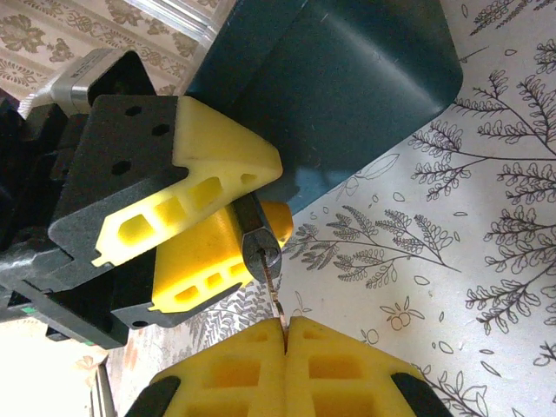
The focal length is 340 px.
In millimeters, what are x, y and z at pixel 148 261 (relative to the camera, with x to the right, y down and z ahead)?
(-51, 21, 130)

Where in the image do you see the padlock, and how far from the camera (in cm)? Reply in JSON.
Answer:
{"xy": [262, 254], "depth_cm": 11.1}

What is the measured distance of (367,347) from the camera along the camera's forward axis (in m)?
0.073

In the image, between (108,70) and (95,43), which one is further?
(95,43)

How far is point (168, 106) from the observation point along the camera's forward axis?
10.9 cm

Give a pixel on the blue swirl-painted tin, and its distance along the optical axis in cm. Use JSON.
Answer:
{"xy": [347, 87], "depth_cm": 10.6}

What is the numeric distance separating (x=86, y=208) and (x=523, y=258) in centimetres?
12.1

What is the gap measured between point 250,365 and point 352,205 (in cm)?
11.0

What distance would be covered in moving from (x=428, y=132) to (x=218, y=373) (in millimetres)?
121

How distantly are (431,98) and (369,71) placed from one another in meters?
0.023

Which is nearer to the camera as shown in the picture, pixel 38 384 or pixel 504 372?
pixel 504 372

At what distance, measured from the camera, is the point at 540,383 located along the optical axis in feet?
0.284

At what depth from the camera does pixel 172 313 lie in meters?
0.132

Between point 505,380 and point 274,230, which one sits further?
point 274,230

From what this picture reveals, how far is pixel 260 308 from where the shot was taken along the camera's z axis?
21.1 cm

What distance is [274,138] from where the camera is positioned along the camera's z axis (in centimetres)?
12.8

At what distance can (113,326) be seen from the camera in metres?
0.130

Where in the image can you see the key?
[275,300]

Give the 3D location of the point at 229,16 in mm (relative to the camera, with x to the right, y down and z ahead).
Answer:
(-14, -52, 92)

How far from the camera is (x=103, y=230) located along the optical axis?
92 millimetres
